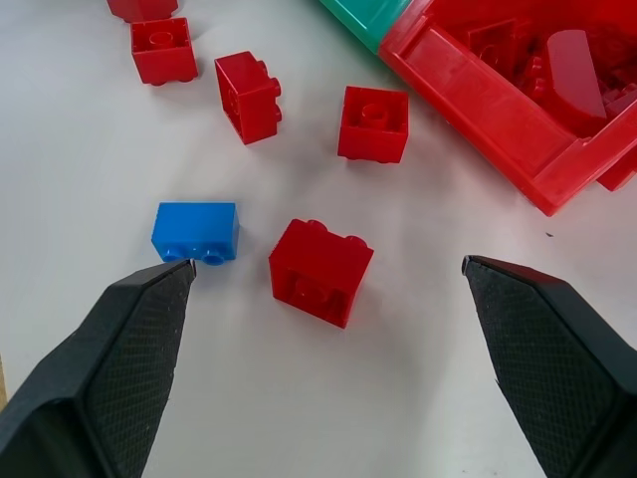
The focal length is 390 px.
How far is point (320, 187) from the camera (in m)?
0.19
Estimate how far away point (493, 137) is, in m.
0.17
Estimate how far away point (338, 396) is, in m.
0.14
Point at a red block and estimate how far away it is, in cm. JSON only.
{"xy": [317, 266], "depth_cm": 13.7}
